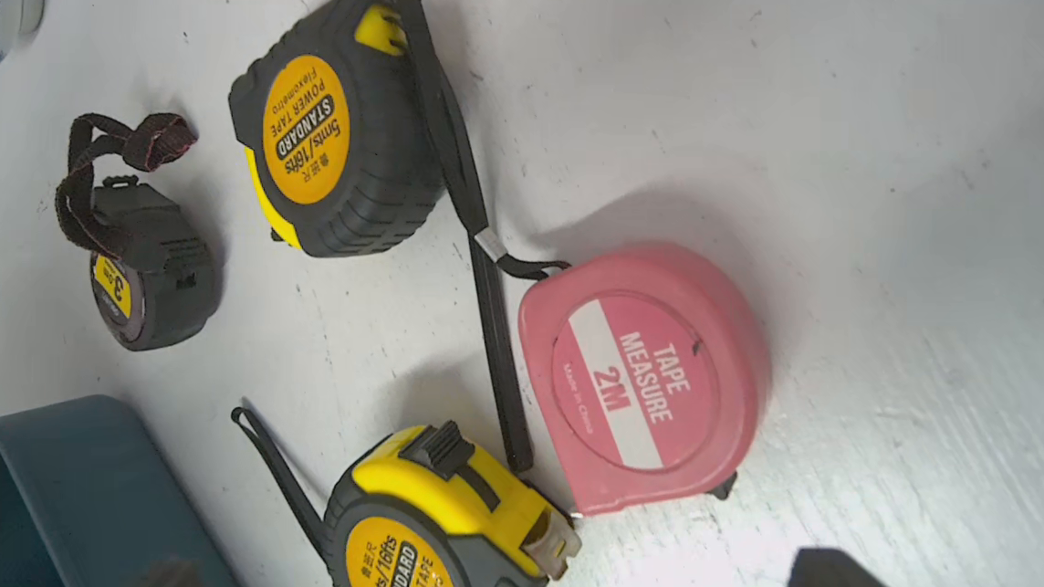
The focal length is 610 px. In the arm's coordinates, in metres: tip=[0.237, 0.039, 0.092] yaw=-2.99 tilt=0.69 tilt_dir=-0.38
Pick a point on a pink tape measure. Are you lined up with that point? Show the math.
Pink tape measure: at (639, 379)
Going straight down, the gripper lands at: (630, 422)
Error right in the image ≈ 0.002 m
Error up in the image ≈ 0.011 m
Image right, in the arm's axes = (cos(yaw), sin(yaw)) = (cos(-2.99), sin(-2.99)) = (-0.989, -0.151)
Image up, in the arm's axes = (-sin(yaw), cos(yaw)) = (0.151, -0.989)
Move = error right · image right + error up · image up = 0.002 · (-0.989, -0.151) + 0.011 · (0.151, -0.989) = (0.000, -0.011) m
New position = tip + move = (0.237, 0.039) + (0.000, -0.011) = (0.237, 0.028) m
Length of the move = √(0.000² + (-0.011)²) = 0.011 m
Lined up (within 0.02 m)? 0.011 < 0.02, so yes
